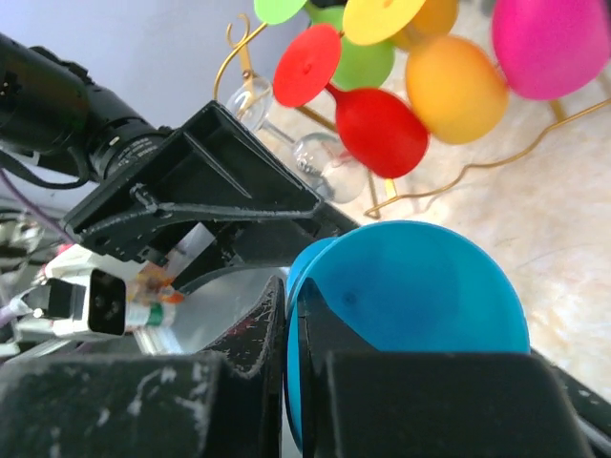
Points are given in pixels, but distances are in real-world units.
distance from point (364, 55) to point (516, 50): 14cm
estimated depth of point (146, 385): 3cm
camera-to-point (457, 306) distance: 15cm
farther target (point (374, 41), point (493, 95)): Point (493, 95)
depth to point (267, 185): 20cm
